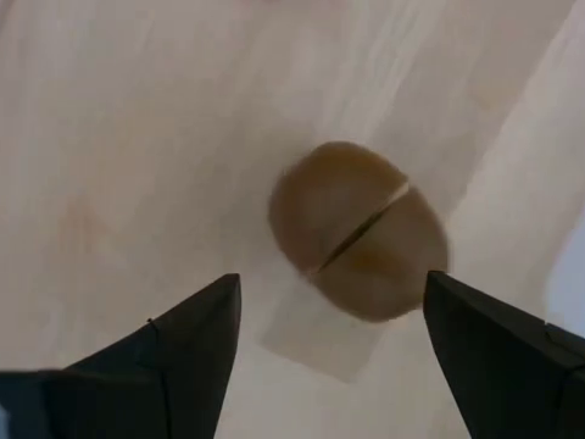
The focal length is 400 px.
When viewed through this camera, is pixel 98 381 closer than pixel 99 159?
Yes

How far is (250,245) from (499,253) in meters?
0.111

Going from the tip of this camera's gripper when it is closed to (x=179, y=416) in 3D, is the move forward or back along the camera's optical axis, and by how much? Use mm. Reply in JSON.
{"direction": "back", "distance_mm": 45}

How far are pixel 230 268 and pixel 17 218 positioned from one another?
0.279 ft

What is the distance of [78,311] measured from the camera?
0.526 ft

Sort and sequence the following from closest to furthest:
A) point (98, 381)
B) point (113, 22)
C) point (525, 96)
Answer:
point (98, 381) → point (113, 22) → point (525, 96)

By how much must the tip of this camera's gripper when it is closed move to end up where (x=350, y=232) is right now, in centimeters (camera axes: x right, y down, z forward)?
(0.9, -1.5, 2.2)

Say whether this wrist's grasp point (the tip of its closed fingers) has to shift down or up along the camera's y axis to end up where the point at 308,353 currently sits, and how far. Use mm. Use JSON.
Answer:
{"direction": "down", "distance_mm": 40}

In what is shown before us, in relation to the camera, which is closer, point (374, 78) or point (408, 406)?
point (374, 78)

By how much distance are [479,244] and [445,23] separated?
0.093 metres

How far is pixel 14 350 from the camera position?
160 mm

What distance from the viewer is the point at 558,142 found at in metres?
0.170

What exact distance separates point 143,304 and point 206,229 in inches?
1.62

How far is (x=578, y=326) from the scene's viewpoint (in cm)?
18.4

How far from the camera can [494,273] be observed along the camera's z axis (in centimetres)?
17.7

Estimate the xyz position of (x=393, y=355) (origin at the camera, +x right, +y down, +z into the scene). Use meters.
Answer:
(0.046, 0.062, 0.179)

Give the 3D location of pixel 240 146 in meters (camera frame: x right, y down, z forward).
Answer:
(-0.020, -0.029, 0.157)

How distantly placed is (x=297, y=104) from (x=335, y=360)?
11.2 cm

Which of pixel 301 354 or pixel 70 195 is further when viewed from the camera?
pixel 301 354

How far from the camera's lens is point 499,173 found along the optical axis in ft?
0.557

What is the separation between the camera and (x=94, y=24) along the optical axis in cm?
14.4

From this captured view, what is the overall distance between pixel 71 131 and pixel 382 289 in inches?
5.06

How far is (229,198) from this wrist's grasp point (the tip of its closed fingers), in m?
0.067

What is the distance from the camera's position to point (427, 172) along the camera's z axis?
166 mm

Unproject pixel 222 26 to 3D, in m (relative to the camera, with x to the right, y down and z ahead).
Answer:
(-0.026, -0.073, 0.149)

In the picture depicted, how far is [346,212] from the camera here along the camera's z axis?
13.3 cm

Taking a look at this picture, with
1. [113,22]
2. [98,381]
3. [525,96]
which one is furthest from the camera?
[525,96]
